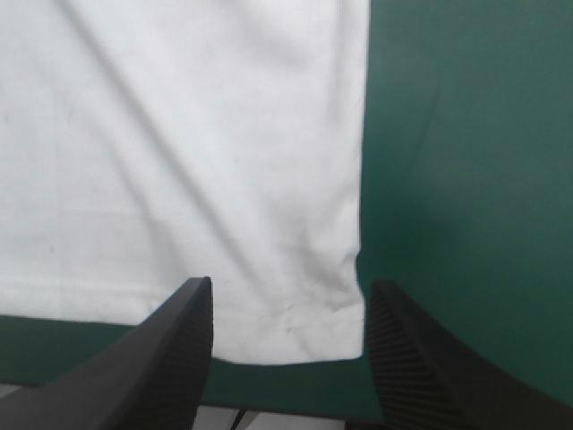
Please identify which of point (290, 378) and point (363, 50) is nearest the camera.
point (363, 50)

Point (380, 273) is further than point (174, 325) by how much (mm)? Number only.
108

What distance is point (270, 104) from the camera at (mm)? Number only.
195

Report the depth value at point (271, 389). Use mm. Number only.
220

